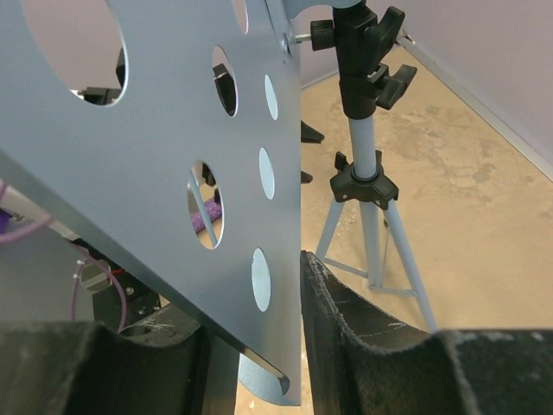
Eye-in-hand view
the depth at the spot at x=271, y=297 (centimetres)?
~12.1 cm
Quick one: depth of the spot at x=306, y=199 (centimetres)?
~72.9 cm
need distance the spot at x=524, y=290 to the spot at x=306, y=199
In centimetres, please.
~38.2 cm
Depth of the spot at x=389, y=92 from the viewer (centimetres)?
~27.0 cm
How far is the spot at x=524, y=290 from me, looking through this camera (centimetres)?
~54.7 cm
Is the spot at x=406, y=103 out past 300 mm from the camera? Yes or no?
yes
